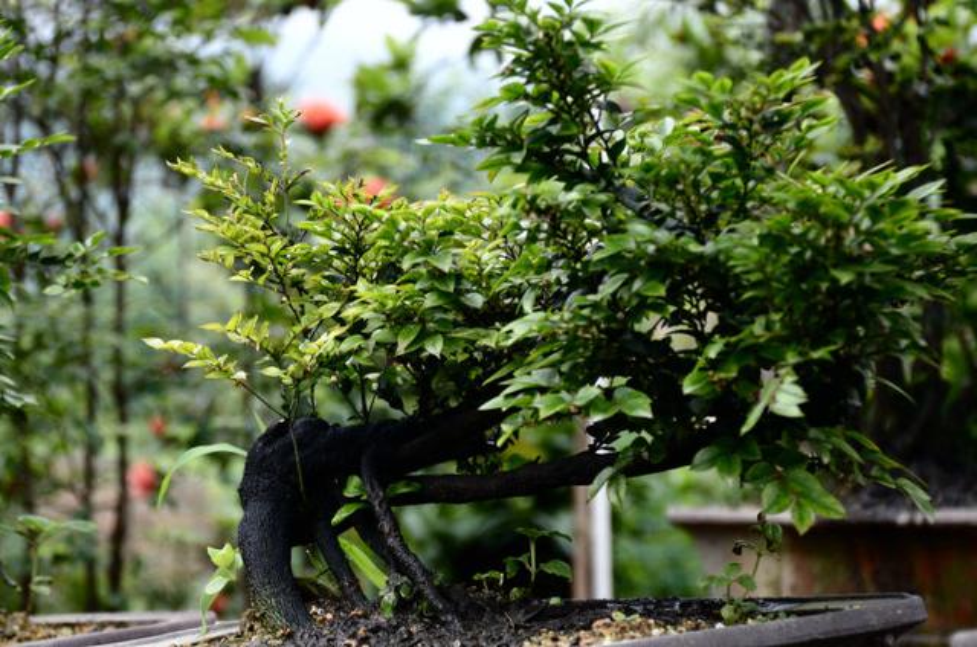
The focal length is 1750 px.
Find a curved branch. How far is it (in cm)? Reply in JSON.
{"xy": [532, 478], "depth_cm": 102.7}
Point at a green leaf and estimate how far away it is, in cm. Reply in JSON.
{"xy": [191, 458], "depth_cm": 106.5}
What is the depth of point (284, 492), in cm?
105.9
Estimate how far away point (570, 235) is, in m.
0.974
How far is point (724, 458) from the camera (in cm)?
92.0
